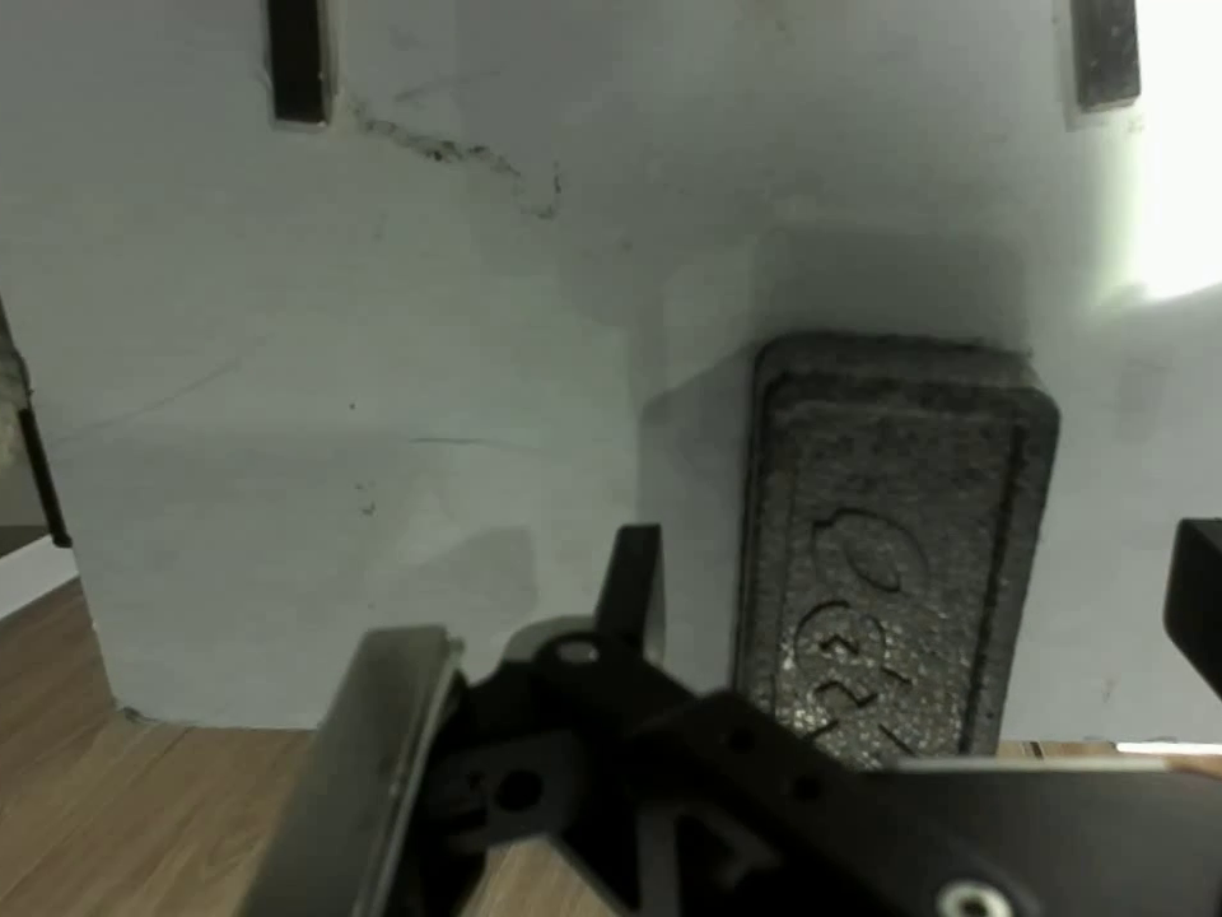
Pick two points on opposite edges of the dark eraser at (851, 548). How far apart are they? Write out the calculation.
True span ≈ 4.8 cm
Edges: (740, 538), (1031, 564)
Span in the image = √((1031 − 740)² + (564 − 538)²) = 292 px
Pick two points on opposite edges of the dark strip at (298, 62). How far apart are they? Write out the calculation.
True span ≈ 1.2 cm
Edges: (267, 65), (329, 61)
Span in the image = √((329 − 267)² + (65 − 61)²) = 62 px
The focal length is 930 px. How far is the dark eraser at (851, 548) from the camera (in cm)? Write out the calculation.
Distance = focal length × true span ÷ span in the image = 930 × 4.8 ÷ 292 = 15.3 cm
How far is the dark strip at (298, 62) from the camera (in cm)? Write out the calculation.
Distance = focal length × true span ÷ span in the image = 930 × 1.2 ÷ 62 = 18.0 cm
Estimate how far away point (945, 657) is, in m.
0.160
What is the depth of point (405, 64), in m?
0.168
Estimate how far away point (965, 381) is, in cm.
15.0
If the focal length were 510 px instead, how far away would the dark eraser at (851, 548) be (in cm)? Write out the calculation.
Distance = focal length × true span ÷ span in the image = 510 × 4.8 ÷ 292 = 8.4 cm
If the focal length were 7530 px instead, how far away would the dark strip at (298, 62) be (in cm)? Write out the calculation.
Distance = focal length × true span ÷ span in the image = 7530 × 1.2 ÷ 62 = 145.7 cm
